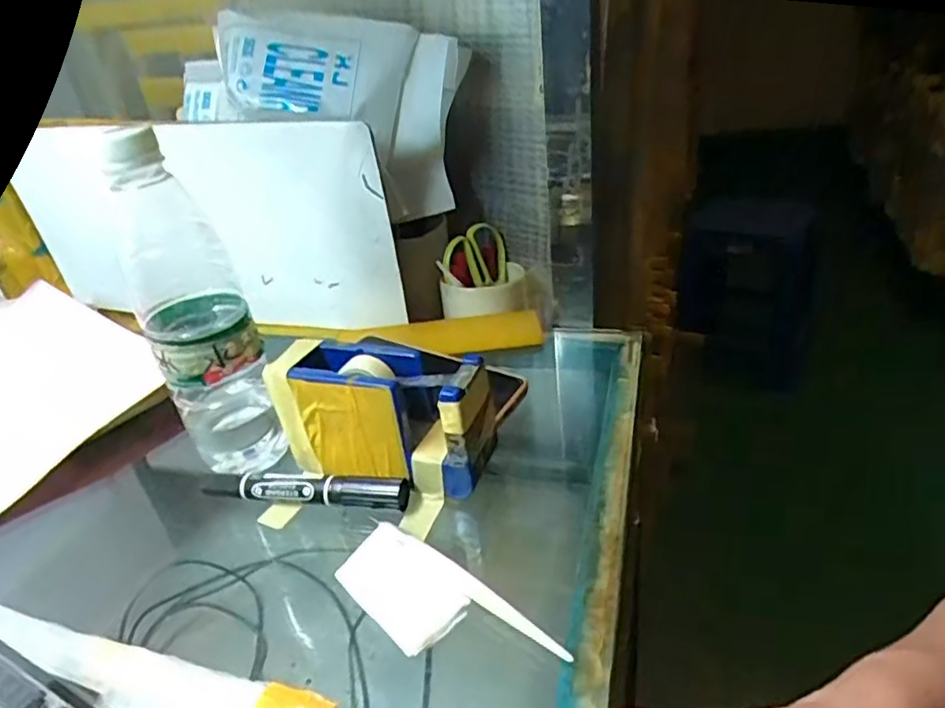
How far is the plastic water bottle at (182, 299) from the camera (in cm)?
39.1
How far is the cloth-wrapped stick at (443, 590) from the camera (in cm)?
31.1
